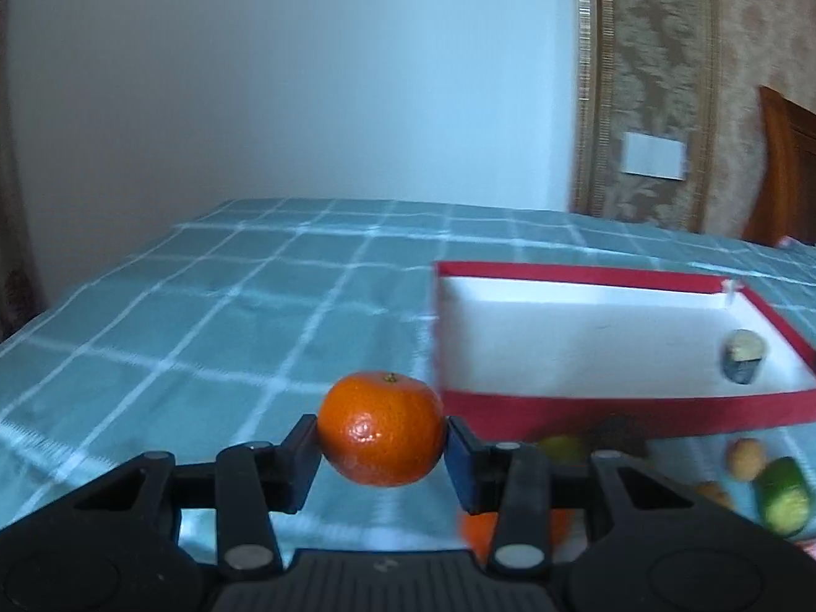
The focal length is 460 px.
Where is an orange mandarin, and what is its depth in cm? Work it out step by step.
Location: (380, 429)
Endpoints: (318, 429), (443, 429)
Size in pixels = 443 − 318 = 125 px
Real size ≈ 3.8 cm
Depth = focal length × real size ÷ size in pixels = 460 × 3.8 ÷ 125 = 14.0 cm
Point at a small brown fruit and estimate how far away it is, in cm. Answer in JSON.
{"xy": [745, 458], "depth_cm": 18.7}
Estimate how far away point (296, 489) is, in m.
0.104
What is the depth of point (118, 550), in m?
0.055
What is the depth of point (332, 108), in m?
0.828
